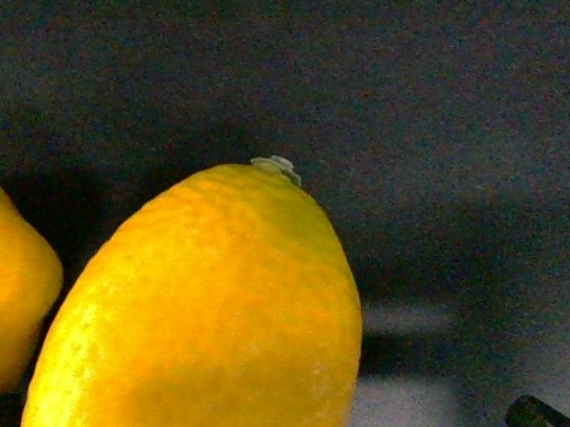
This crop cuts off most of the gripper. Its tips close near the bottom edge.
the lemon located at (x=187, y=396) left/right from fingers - Left by 11 millimetres.
